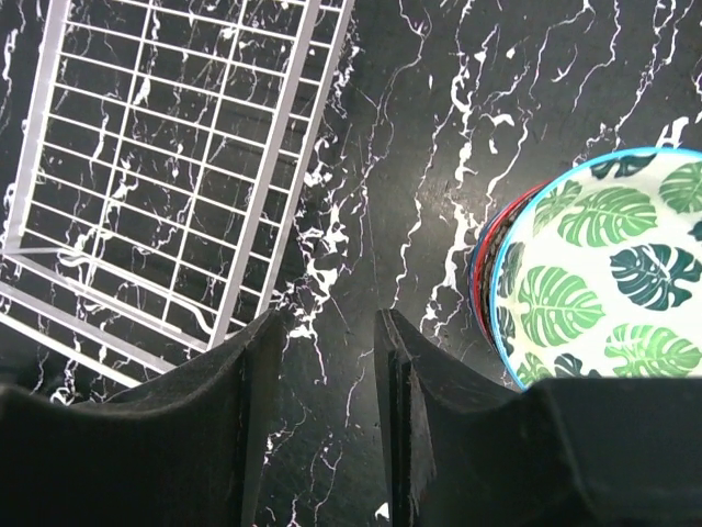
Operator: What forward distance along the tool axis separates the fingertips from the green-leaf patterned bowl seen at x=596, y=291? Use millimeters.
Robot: 46
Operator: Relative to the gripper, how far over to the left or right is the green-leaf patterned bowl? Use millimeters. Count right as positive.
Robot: +134
